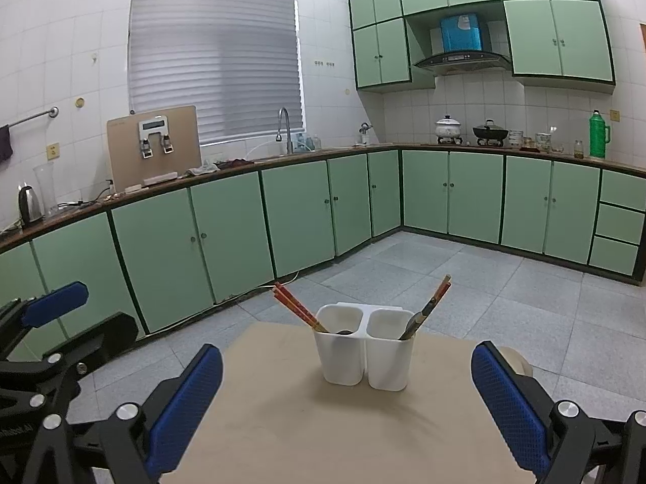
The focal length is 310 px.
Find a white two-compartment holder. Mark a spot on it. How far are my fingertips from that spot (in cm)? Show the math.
Where the fingertips would meet: pixel (349, 341), depth ≈ 12.9 cm
White two-compartment holder: pixel (373, 350), depth ≈ 43.1 cm
Ahead = object depth − fingertip depth = 43.1 − 12.9 = 30.2 cm
Right of the fingertips ≈ 3.7 cm
Down from the fingertips ≈ 9.9 cm
Distance = √(ahead² + right² + down²) = √(30.2² + 3.7² + 9.9²) = 32.0 cm
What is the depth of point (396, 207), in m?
2.714
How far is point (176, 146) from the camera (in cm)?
147.7
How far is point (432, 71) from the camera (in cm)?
237.0
